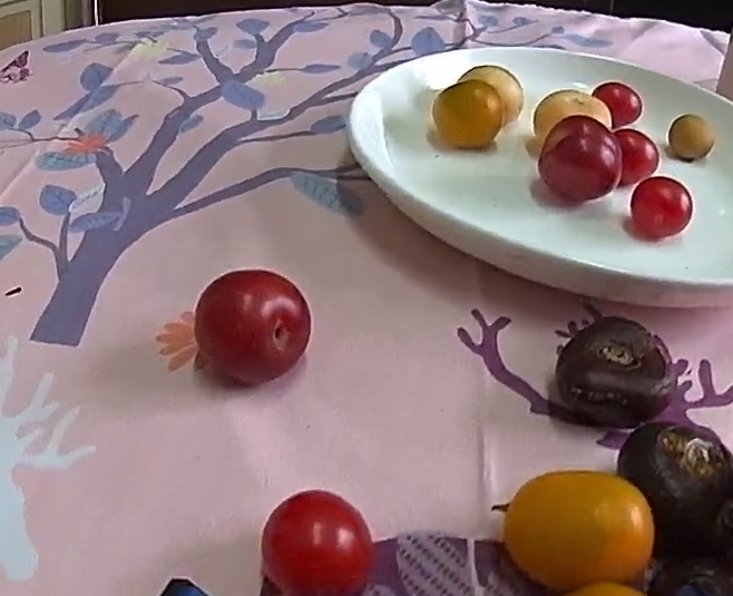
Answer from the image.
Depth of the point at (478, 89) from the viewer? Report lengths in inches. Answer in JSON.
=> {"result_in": 13.5}
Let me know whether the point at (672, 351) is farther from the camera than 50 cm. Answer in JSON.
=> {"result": false}
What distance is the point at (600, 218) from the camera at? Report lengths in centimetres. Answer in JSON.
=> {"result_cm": 31.0}
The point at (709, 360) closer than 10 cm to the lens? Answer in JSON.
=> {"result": false}
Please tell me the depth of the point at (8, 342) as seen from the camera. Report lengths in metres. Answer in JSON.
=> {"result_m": 0.251}
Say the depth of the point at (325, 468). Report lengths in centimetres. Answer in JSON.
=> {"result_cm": 20.7}
